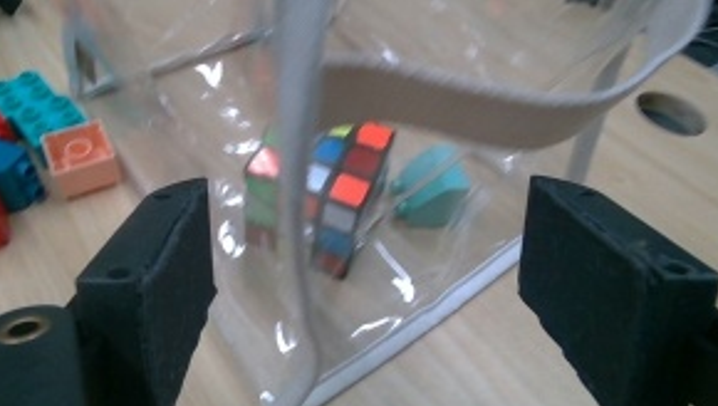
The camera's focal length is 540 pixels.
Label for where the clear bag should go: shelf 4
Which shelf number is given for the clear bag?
The clear bag should go on shelf 4.
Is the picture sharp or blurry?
The picture is somewhat blurry, with soft edges on most objects.
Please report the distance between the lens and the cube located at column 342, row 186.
23.8 cm
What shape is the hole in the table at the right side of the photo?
Round
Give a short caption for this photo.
Puzzle cube inside a clear plastic bag
